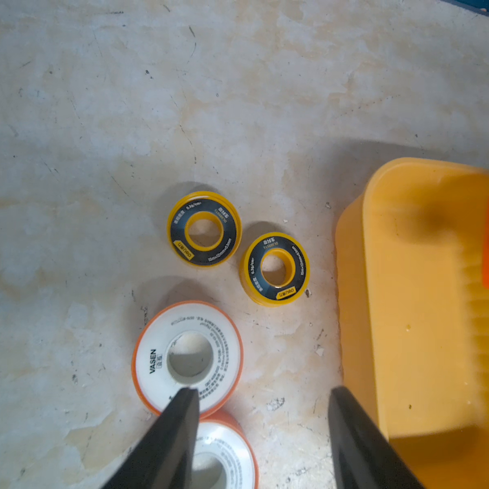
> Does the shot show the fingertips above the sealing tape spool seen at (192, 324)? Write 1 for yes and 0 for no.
0
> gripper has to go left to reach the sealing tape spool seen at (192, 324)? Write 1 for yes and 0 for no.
1
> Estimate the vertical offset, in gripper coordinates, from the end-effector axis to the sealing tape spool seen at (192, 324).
down: 0.044 meters
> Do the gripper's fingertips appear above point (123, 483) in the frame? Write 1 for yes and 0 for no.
1
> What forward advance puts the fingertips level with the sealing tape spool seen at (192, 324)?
0.083 meters
